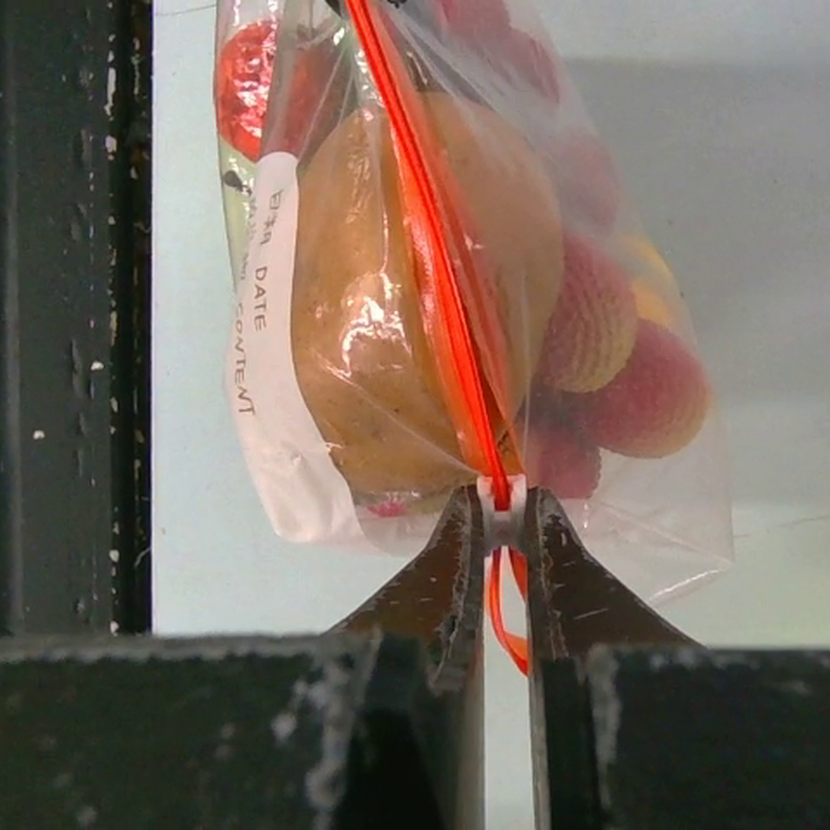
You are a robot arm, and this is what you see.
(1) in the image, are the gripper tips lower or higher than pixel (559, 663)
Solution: higher
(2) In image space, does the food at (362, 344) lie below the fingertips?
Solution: no
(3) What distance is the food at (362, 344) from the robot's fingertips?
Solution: approx. 4.3 centimetres
